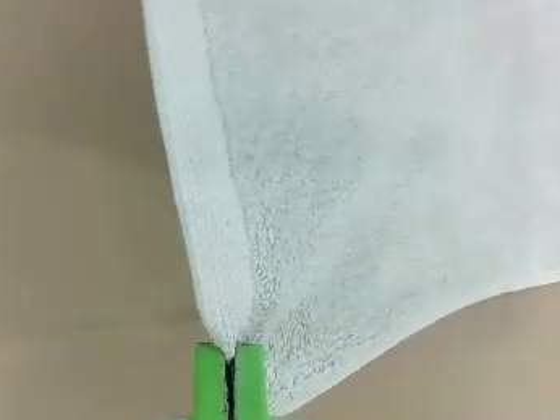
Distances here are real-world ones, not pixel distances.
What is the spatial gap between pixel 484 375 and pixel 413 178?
0.486 feet

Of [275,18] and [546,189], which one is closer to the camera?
[275,18]

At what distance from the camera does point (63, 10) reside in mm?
204

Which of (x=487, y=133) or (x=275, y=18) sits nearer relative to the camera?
(x=275, y=18)

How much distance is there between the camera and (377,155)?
225 mm

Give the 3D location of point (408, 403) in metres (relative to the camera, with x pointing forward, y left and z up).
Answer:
(0.304, -0.072, -0.105)

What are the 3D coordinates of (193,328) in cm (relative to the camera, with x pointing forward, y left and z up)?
(25.7, 3.8, -5.3)

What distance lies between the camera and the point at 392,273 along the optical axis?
0.24 metres

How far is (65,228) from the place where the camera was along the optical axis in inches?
9.01

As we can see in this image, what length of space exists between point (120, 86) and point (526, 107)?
0.577 feet

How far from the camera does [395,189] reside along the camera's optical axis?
0.23 m

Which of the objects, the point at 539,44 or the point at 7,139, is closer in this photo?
the point at 7,139

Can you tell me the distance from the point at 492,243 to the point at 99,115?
7.24 inches

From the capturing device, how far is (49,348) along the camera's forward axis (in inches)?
9.48

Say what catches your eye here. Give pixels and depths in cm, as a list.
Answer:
- towel (421, 94): 22.8 cm

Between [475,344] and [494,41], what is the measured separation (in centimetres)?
16.3

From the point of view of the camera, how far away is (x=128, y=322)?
0.25m

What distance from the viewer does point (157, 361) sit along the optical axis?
25.7 cm
